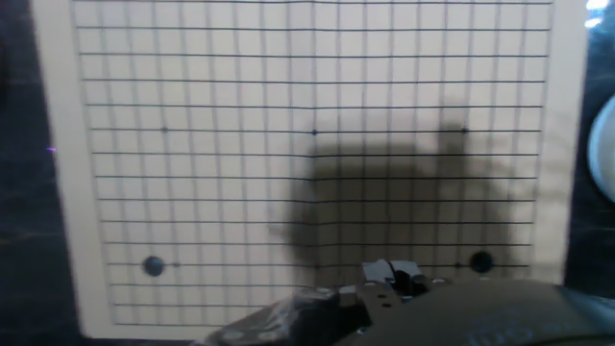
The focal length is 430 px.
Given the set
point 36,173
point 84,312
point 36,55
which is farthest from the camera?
point 84,312

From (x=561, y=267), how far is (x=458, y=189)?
5.33 inches

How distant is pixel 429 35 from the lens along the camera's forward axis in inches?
15.34

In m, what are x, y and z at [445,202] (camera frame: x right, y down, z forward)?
(0.128, 0.026, 0.424)

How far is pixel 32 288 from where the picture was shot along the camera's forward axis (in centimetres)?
44.7

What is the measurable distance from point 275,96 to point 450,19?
17.0cm

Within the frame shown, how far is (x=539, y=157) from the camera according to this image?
0.415 meters

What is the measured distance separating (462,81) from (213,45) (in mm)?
228

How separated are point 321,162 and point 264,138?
2.29 inches

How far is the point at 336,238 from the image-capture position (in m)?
0.432

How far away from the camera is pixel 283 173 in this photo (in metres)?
0.417

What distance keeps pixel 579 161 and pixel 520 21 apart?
14.5 centimetres

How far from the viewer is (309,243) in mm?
433

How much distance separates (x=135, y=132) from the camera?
0.408 meters

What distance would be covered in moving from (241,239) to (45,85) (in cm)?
22.9

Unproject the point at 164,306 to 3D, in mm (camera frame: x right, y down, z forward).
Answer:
(-154, 134, 451)

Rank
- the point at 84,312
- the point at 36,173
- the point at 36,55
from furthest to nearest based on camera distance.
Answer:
the point at 84,312 → the point at 36,173 → the point at 36,55

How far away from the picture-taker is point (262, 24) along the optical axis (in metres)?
0.386

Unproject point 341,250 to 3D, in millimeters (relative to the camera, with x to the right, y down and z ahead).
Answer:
(28, 74, 434)

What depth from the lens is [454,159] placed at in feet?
1.360

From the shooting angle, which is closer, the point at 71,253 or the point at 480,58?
the point at 480,58

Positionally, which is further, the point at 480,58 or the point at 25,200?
the point at 25,200
